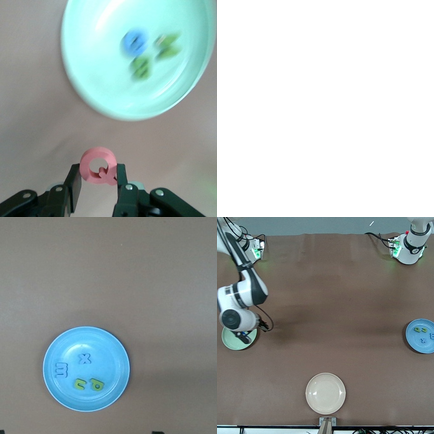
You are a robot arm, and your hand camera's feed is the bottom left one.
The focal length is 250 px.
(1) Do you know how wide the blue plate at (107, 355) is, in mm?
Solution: 200 millimetres
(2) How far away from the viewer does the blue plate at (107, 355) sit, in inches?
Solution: The blue plate at (107, 355) sits about 23.1 inches away.
